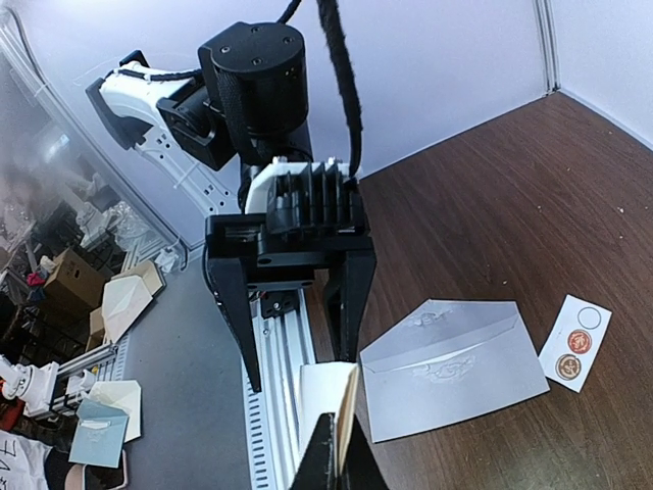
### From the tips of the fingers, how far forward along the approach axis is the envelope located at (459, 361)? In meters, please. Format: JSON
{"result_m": 0.236}

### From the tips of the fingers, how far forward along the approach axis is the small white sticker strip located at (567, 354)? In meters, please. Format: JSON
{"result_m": 0.188}

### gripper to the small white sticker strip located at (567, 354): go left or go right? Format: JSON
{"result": "right"}

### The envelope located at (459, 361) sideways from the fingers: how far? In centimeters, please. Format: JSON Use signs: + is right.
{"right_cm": 15.5}

